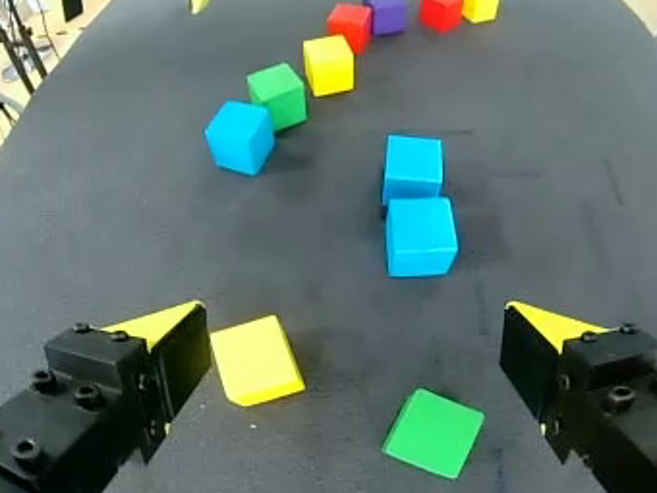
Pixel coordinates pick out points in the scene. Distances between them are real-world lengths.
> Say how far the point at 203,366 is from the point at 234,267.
About 0.112 metres, straight-line.
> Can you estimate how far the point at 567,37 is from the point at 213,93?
Roughly 0.336 metres in a straight line.
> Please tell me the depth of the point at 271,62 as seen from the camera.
Maybe 0.301 metres.
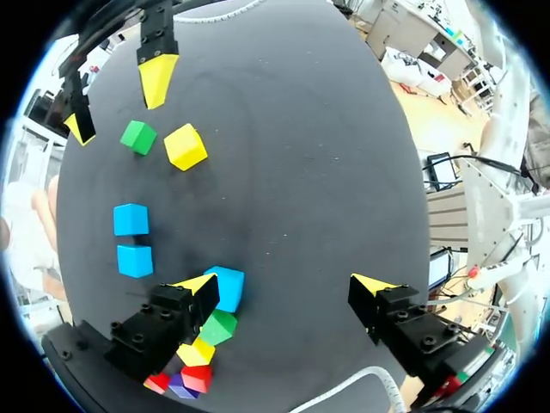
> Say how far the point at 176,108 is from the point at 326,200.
About 0.211 metres, straight-line.
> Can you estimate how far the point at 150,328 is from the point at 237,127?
Roughly 0.184 metres in a straight line.
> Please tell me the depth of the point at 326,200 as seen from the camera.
Maybe 0.171 metres.
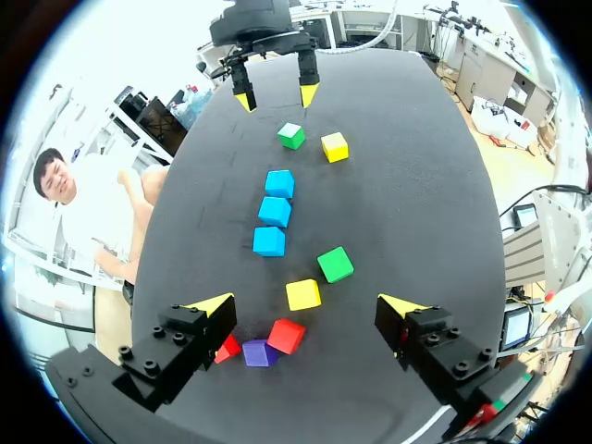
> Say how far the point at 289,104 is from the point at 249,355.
About 0.448 metres, straight-line.
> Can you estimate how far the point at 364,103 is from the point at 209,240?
Roughly 0.380 metres in a straight line.
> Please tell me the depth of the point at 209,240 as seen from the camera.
Maybe 0.285 metres.
